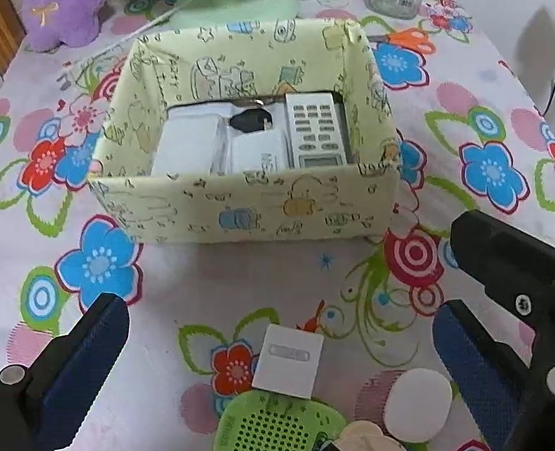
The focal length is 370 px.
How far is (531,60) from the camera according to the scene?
69.4 centimetres

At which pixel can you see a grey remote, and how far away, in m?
(315, 132), 0.306 m

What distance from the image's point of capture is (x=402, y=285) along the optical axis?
0.907 ft

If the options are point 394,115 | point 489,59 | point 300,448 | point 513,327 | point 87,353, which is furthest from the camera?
point 489,59

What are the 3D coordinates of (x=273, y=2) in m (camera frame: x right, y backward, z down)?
(-0.005, -0.415, -0.286)

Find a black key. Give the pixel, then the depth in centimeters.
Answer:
(249, 119), 33.7 centimeters

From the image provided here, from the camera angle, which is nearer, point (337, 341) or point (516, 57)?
point (337, 341)

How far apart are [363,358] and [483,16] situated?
706 mm

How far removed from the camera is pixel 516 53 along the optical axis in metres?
0.675

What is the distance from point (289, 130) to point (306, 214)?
0.328 feet

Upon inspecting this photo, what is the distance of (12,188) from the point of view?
32.1cm

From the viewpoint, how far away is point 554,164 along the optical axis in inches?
12.75

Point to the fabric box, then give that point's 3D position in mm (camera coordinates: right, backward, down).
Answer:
(245, 204), at (-20, -229, -13)

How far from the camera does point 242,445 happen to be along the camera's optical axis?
22.1 cm

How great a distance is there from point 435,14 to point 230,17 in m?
0.299

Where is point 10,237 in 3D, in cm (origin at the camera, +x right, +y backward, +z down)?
(-26.1, -29.6, 1.8)

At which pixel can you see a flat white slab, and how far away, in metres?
[186,147], 0.289 metres

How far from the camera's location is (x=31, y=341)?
256mm

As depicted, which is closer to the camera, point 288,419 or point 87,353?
point 87,353

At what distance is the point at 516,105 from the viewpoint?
362 millimetres

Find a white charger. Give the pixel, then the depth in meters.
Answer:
[260, 152], 0.290 meters

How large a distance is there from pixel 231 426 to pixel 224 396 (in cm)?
2.4
